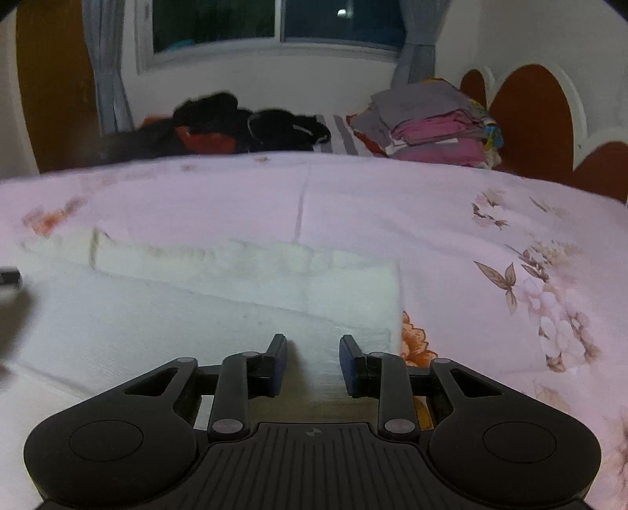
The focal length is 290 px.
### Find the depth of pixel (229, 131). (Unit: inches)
Approximately 39.6 in.

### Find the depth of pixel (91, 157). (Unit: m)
Estimated at 0.789 m.

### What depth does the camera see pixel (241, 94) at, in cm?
Approximately 147.2 cm.

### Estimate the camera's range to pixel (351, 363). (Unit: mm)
Looks like 103 mm.

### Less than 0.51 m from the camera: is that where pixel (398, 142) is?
No

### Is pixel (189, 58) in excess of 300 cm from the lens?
No

